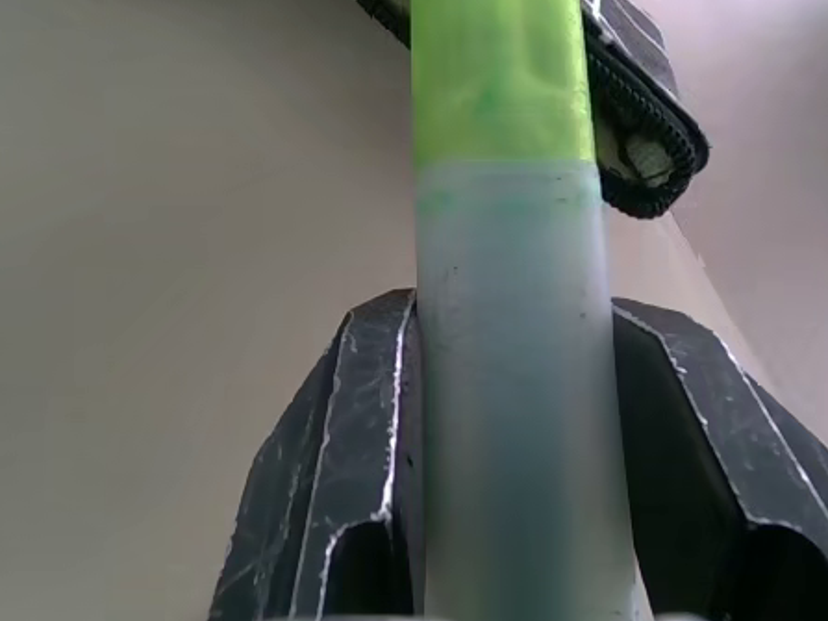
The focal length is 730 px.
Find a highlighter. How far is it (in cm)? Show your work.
Position in the image: (508, 295)
Opposite edges: (419, 322), (610, 317)
Size in pixels = √((610 - 419)² + (322 - 317)²) = 191 px
Actual size ≈ 2.2 cm
Depth = focal length × actual size / size in pixels = 730 × 2.2 / 191 = 8.4 cm
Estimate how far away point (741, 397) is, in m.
0.067
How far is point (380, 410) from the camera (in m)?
0.066
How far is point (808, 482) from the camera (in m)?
0.061
